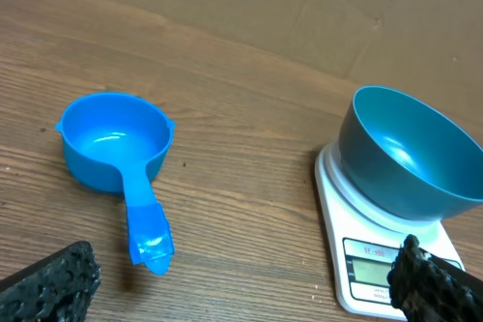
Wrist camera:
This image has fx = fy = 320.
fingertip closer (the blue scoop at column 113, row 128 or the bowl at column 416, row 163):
the blue scoop
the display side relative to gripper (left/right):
right
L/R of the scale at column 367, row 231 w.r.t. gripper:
right
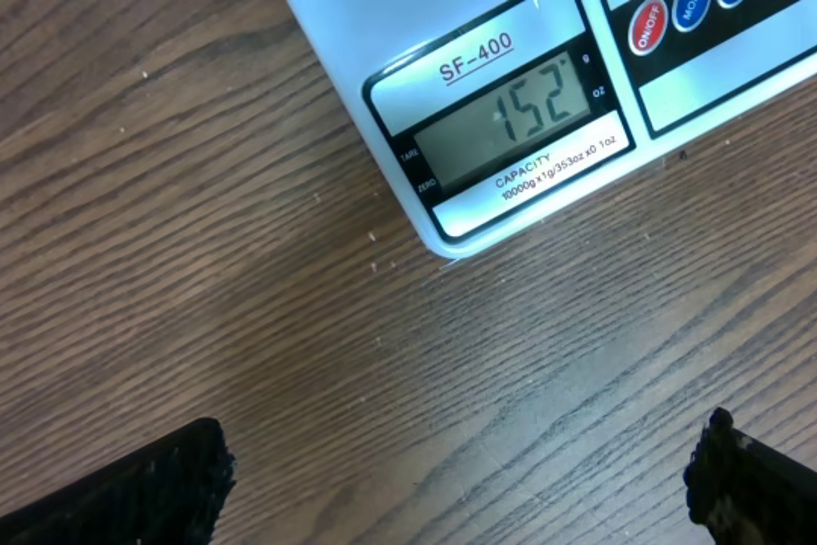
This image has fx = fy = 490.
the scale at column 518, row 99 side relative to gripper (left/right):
right
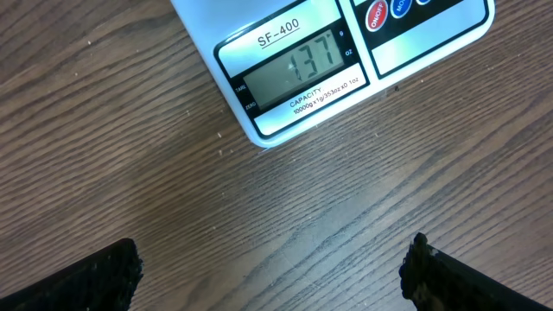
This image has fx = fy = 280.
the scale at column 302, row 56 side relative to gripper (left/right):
right
